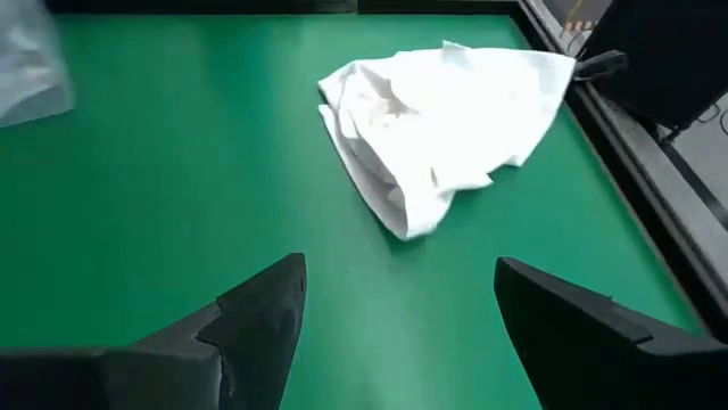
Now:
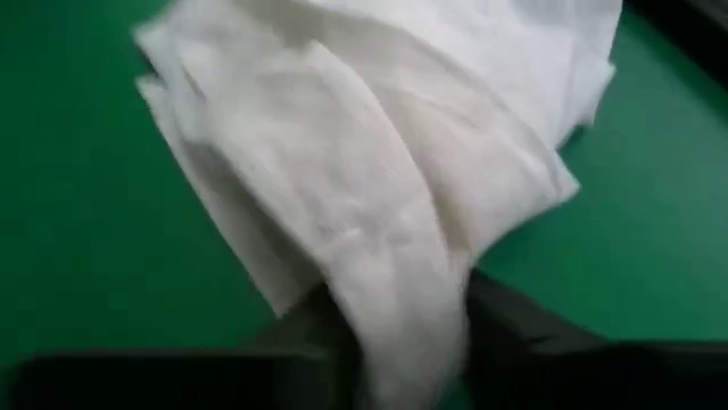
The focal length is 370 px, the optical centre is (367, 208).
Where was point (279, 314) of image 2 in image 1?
[380, 218]
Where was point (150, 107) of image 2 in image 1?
[327, 122]
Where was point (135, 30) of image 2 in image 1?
[319, 81]
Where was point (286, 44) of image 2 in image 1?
[397, 107]
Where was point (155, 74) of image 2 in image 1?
[327, 106]
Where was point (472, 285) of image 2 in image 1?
on the gripper
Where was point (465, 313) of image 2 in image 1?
on the gripper
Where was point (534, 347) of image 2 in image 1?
on the gripper
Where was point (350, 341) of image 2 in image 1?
on the gripper
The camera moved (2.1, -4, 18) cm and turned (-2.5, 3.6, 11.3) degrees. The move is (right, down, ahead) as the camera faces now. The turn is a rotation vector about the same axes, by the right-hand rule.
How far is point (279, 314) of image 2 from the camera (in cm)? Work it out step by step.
Match in image 1: (380, 218)
Lens distortion: small
Without the rotation = (380, 218) rotated by (2.5, -3.6, -11.3) degrees = (357, 201)
Shift in y = 201 - 314 = -113 px
Pixels from centre = 201 - 208 = -7 px
Depth = (focal length * move down - pixels from centre * move ahead) / shift = (370 * (-4) - (-7) * 18) / (-113) = (-1480 - (-126)) / (-113) = -1354 / (-113) = 12.0 cm
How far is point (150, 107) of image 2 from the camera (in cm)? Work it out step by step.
Match in image 1: (327, 122)
Lens distortion: small
Without the rotation = (327, 122) rotated by (2.5, -3.6, -11.3) degrees = (285, 116)
Shift in x = 285 - 150 = 135 px
Pixels from centre = 285 - 367 = -82 px
Depth = (focal length * move right - pixels from centre * move ahead) / shift = (370 * 2.1 - (-82) * 18) / 135 = (777 - (-1476)) / 135 = 2253 / 135 = 16.7 cm
